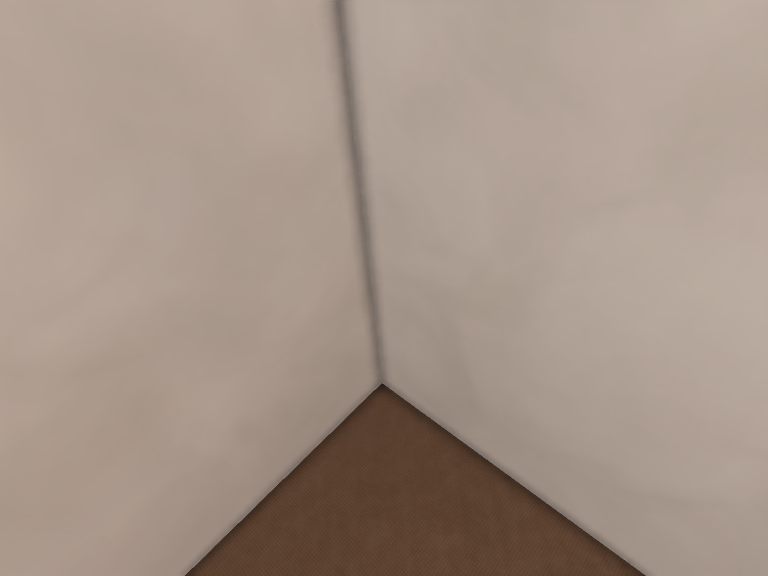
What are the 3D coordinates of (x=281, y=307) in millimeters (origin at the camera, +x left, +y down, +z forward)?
(202, 38, 884)

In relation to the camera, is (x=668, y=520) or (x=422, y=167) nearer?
(x=422, y=167)

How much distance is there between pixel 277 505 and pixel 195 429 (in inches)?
16.19

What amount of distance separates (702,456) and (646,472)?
0.13 meters

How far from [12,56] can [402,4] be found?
0.45 metres

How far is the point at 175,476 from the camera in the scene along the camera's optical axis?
867 millimetres

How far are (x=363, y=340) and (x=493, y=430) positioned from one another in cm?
39.1

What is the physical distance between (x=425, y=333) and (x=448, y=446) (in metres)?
0.38

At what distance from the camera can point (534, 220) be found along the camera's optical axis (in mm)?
658

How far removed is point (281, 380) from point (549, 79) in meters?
0.77

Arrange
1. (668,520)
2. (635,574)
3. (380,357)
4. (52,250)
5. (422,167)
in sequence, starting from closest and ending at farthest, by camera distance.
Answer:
1. (52,250)
2. (422,167)
3. (668,520)
4. (635,574)
5. (380,357)

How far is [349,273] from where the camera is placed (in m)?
1.00

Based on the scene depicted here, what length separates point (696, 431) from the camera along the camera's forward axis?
67.2cm

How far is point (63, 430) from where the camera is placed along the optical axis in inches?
25.47

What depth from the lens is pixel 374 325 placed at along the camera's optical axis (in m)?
1.19

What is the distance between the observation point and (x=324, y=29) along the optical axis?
0.68 metres

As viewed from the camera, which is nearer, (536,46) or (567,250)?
(536,46)

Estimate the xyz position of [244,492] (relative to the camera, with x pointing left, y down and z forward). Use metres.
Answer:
(0.334, 0.489, 1.073)

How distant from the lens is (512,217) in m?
0.68

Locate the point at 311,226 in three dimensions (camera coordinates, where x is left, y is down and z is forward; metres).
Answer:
(0.137, -0.116, 0.847)

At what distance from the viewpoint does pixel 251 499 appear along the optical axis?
43.72 inches

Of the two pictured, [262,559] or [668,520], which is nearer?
[668,520]

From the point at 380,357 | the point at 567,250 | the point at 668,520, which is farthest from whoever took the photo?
the point at 380,357
